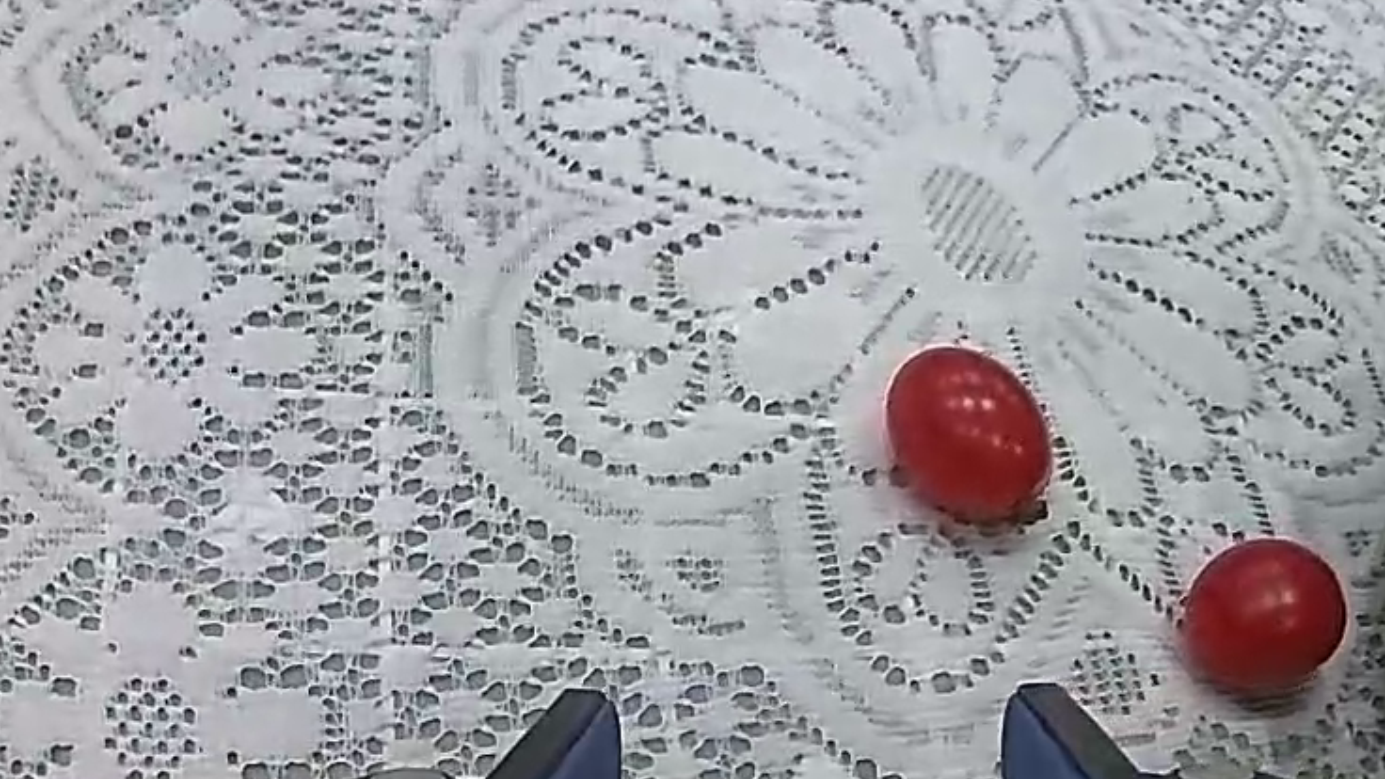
Which direction, right or left, would you tug the red cherry tomato at (964, 424) to get it farther from the middle of the image?
[A] right [B] left
[A] right
Which way should I slide the picture under the crop box to centre the red cherry tomato at (964, 424), left or right?
[A] right [B] left
[B] left
